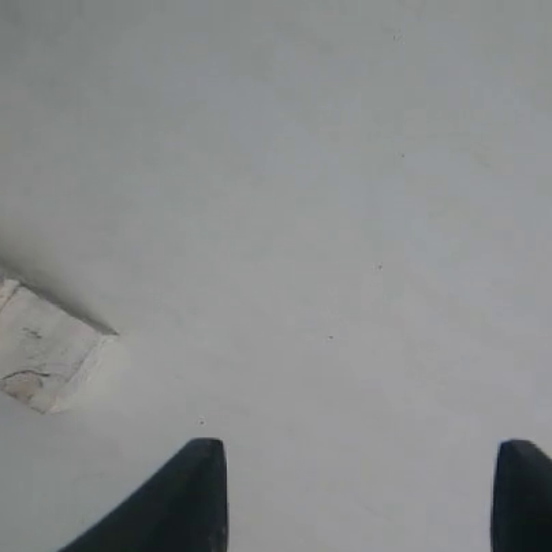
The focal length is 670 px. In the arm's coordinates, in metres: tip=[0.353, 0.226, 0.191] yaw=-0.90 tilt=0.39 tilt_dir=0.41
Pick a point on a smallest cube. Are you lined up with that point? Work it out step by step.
Smallest cube: pixel (40, 350)
Going straight down, the gripper lands at: (302, 374)
Offset right in the picture: about -0.109 m
Offset up in the picture: about 0.012 m
Picture right, in the arm's axes = (cos(yaw), sin(yaw)) = (cos(-0.90), sin(-0.90)) = (0.622, -0.783)
Picture up, in the arm's axes = (-sin(yaw), cos(yaw)) = (0.783, 0.622)
Move = offset right * picture right + offset up * picture up = -0.109 * (0.622, -0.783) + 0.012 * (0.783, 0.622) = (-0.058, 0.093) m
Target = tip + move = (0.353, 0.226) + (-0.058, 0.093) = (0.295, 0.319) m
Length of the move = sqrt((-0.058)^2 + 0.093^2) = 0.110 m
Lined up (within 0.02 m)? 0.110 >= 0.02, so no
